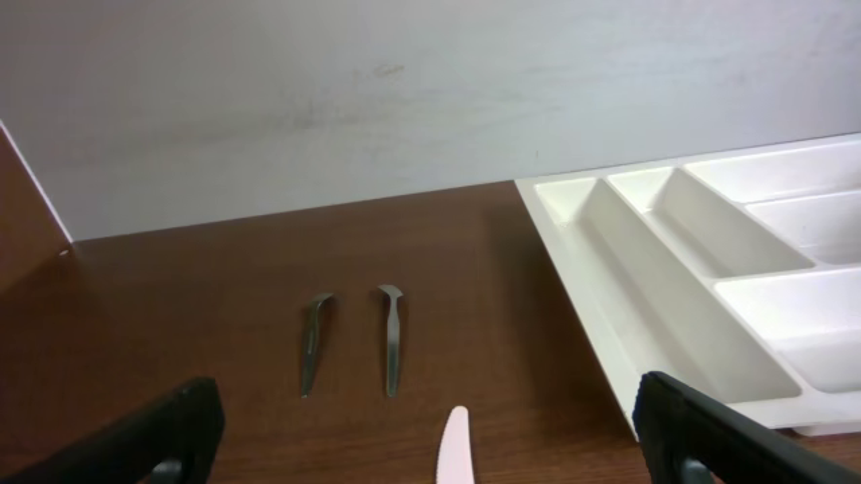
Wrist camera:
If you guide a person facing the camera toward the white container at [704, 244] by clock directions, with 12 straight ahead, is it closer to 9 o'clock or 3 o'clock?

9 o'clock.

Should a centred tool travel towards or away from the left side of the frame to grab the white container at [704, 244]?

Away from.

